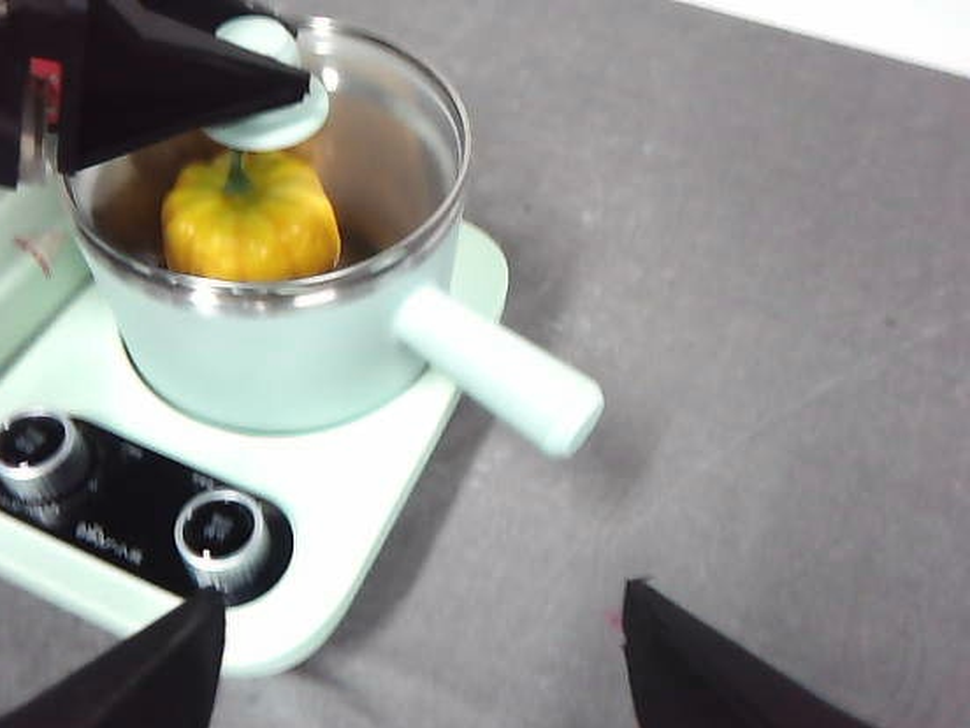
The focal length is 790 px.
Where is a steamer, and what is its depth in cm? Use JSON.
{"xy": [285, 334], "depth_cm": 28.4}
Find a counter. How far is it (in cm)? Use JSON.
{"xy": [761, 354], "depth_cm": 45.0}
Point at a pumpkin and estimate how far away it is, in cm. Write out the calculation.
Position in the image: (252, 215)
Endpoints: (160, 215), (334, 215)
Apparent size = 334 - 160 = 174 px
Physical size: about 7.6 cm
Depth = focal length * physical size / apparent size = 790 * 7.6 / 174 = 34.5 cm
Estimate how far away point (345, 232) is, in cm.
38.4
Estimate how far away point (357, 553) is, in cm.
31.3
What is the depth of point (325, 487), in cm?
32.8
